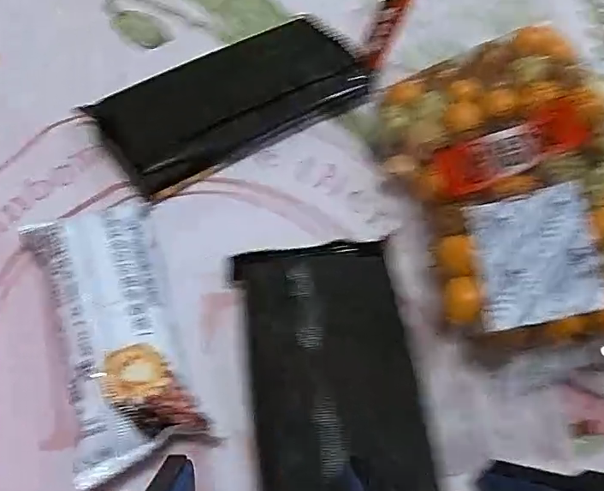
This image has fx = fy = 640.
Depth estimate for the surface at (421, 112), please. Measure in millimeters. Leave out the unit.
243
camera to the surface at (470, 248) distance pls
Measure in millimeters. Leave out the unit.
208
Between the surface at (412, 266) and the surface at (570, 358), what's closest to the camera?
surface at (570, 358)
